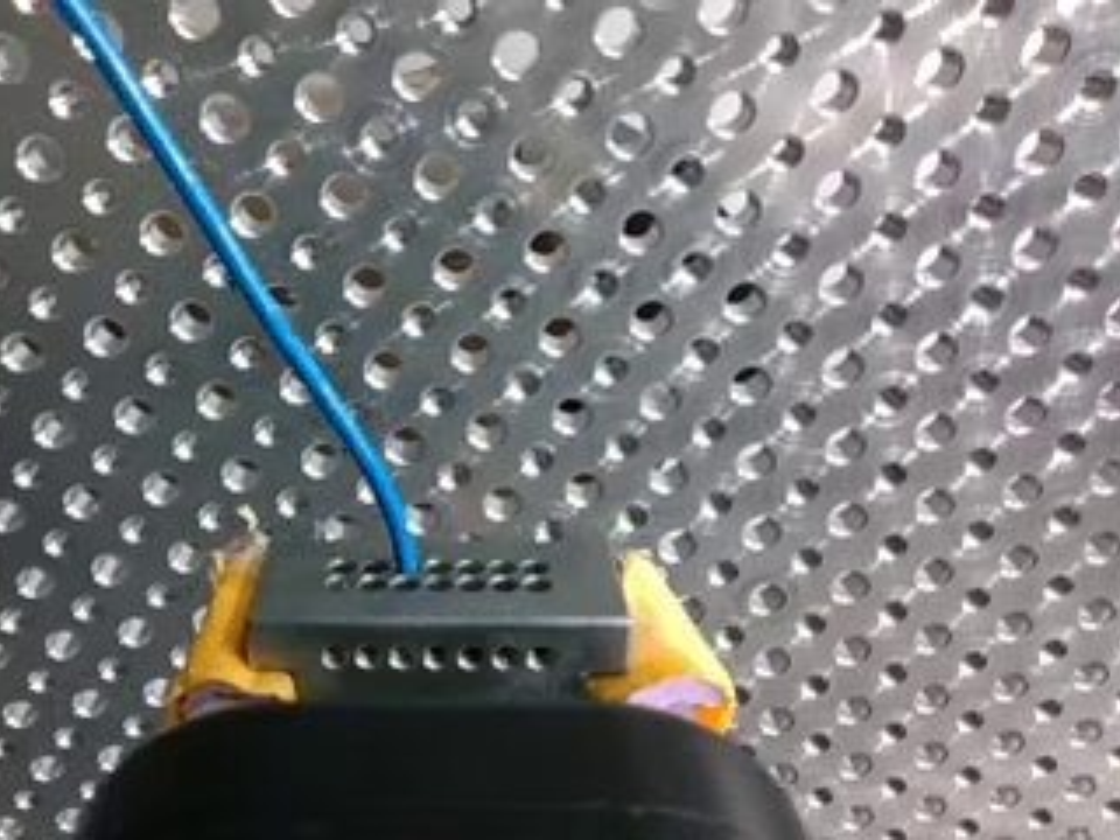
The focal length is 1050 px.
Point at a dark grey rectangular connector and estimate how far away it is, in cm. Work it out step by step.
Location: (495, 628)
Endpoints: (253, 621), (627, 616)
Span in pixels = √((627 - 253)² + (621 - 616)²) = 374 px
Real span ≈ 4.0 cm
Depth = focal length × real span / span in pixels = 1050 × 4.0 / 374 = 11.2 cm
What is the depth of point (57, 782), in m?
0.301
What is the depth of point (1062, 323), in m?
0.231
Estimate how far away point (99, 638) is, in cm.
27.8
